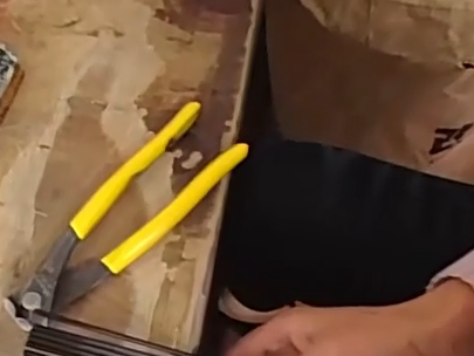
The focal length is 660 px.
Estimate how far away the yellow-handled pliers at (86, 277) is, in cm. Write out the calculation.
Edges: (12, 297), (198, 114)
Real size parallel to the image plane ≈ 15.5 cm
Size in the image = sqrt((198 - 12)^2 + (297 - 114)^2) = 261 px
Distance = focal length * real size / size in the image = 660 * 15.5 / 261 = 39.2 cm
